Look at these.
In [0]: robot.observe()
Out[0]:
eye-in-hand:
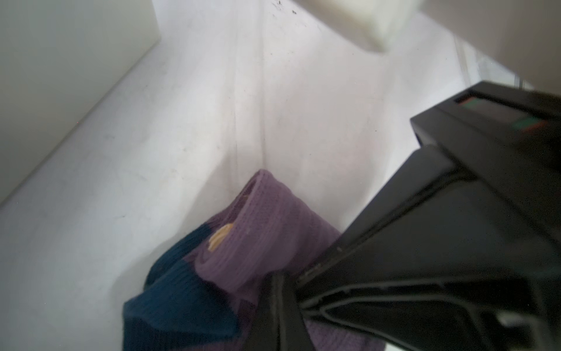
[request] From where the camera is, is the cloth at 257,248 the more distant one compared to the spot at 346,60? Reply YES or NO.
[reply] NO
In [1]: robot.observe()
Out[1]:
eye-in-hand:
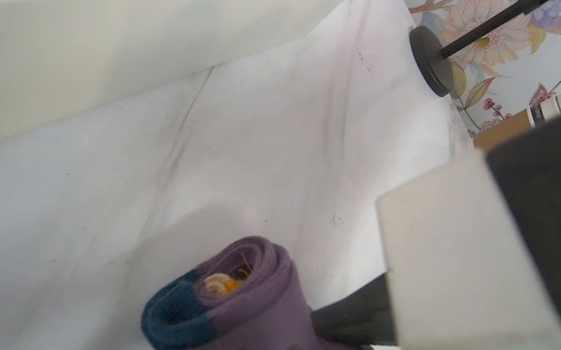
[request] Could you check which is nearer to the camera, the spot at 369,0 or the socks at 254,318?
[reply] the socks at 254,318
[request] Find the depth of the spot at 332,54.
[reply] about 31.2 cm
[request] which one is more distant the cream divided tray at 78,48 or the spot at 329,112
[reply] the spot at 329,112
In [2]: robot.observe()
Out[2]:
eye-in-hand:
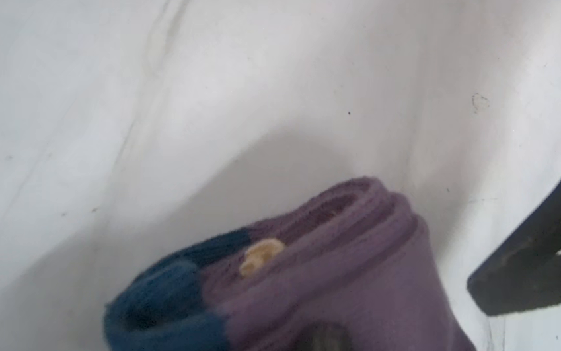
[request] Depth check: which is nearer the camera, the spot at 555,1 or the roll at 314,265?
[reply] the roll at 314,265
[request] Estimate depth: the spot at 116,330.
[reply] about 9.0 cm
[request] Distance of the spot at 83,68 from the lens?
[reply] about 11.6 cm
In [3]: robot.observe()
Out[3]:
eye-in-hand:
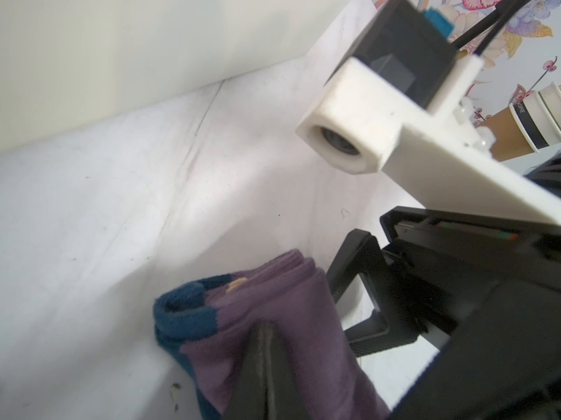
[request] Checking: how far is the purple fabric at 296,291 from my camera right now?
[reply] about 10.0 cm
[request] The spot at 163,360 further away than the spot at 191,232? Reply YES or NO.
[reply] NO
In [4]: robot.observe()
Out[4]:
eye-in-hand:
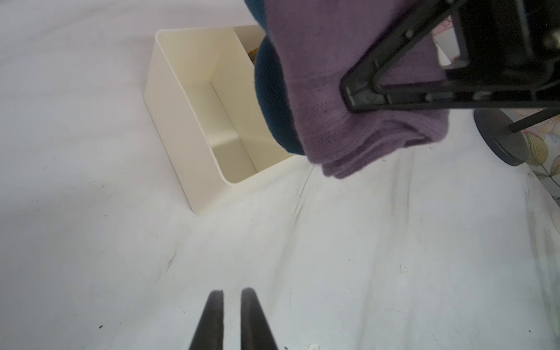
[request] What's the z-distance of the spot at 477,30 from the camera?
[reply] about 13.0 cm
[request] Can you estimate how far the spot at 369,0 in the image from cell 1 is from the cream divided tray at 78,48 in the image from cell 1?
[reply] about 42.4 cm
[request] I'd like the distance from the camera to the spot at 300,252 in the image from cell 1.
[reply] about 19.7 cm
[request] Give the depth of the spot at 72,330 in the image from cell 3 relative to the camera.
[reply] about 8.2 cm
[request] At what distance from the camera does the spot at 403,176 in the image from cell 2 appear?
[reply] about 15.7 cm
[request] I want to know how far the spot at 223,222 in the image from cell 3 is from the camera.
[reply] about 13.1 cm
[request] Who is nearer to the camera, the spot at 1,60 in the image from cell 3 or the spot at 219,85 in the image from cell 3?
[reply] the spot at 1,60 in the image from cell 3
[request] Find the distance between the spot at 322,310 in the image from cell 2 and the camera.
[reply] about 9.7 cm
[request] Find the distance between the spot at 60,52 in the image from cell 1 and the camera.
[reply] about 9.2 cm
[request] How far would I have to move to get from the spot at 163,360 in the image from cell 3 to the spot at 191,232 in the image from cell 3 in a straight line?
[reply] about 5.3 cm
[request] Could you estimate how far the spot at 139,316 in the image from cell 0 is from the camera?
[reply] about 7.4 cm
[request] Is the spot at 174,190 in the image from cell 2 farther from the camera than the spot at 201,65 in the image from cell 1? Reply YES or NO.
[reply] NO
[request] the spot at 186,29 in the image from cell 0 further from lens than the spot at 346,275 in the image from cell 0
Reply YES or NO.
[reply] YES
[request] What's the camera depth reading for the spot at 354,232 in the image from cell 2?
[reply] about 10.6 cm
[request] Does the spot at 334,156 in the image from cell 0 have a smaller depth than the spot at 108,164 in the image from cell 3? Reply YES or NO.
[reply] NO
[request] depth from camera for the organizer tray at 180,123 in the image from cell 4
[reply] about 18.3 cm
